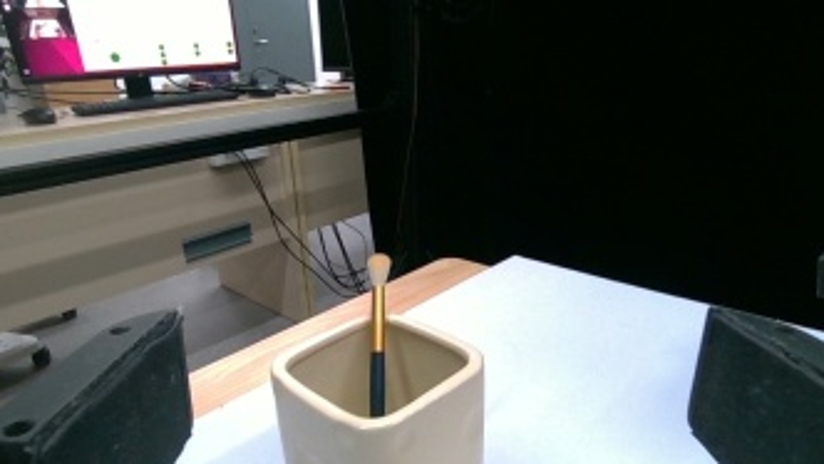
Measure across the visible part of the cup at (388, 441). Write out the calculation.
Physical size ≈ 9.5 cm
Edges: (281, 441), (482, 441)
Size in the image = 482 - 281 = 201 px
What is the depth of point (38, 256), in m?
1.22
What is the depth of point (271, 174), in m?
1.54
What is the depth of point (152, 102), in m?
1.45
